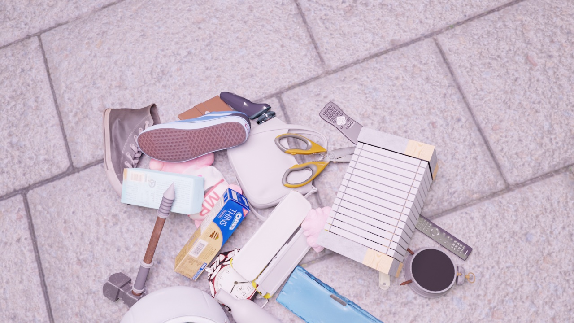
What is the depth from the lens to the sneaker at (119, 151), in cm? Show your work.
Edge pixels: (118, 108), (120, 196)
Physical size parallel to the image plane ≈ 20.3 cm
Apparent size = √((120 - 118)² + (196 - 108)²) = 88 px
Focal length ≈ 410 px
Distance from the camera = focal length · physical size / apparent size = 410 · 20.3 / 88 = 94.6 cm
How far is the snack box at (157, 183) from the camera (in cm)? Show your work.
Edge pixels: (122, 185), (203, 197)
Physical size parallel to the image plane ≈ 17.4 cm
Apparent size = √((203 - 122)² + (197 - 185)²) = 82 px
Distance from the camera = focal length · physical size / apparent size = 410 · 17.4 / 82 = 87.0 cm
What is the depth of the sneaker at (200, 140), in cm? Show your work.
Edge pixels: (138, 148), (250, 123)
Physical size parallel to the image plane ≈ 24.6 cm
Apparent size = √((250 - 138)² + (148 - 123)²) = 115 px
Distance from the camera = focal length · physical size / apparent size = 410 · 24.6 / 115 = 87.7 cm
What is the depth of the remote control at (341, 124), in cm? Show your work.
Edge pixels: (323, 107), (358, 134)
Physical size parallel to the image plane ≈ 10.4 cm
Apparent size = √((358 - 323)² + (134 - 107)²) = 44 px
Distance from the camera = focal length · physical size / apparent size = 410 · 10.4 / 44 = 96.9 cm
